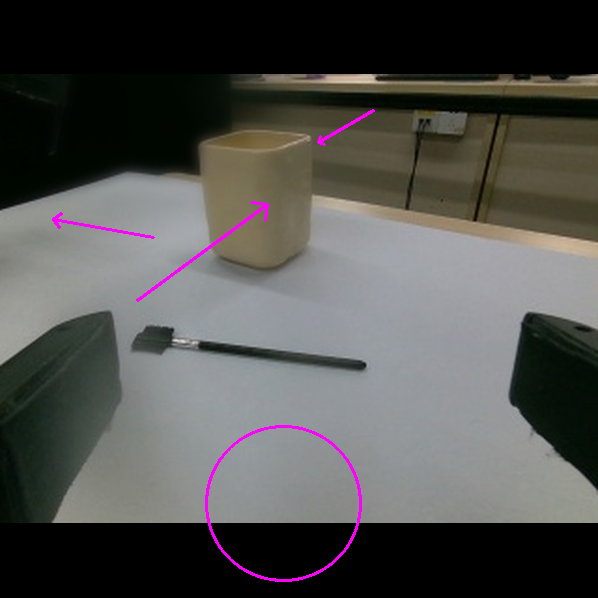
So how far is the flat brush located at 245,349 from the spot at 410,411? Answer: 11.3 centimetres
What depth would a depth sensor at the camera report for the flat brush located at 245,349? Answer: 28.0 centimetres
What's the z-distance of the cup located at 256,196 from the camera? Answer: 33.9 centimetres
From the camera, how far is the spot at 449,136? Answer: 141.8 centimetres
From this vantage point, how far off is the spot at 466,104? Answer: 102.9 centimetres
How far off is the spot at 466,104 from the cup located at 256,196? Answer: 91.6 centimetres
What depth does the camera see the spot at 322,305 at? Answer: 33.5 centimetres
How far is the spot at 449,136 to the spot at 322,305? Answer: 131.8 centimetres
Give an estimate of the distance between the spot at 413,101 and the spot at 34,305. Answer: 105.1 centimetres
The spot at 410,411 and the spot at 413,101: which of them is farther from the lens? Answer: The spot at 413,101
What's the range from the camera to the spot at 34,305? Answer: 33.2 centimetres
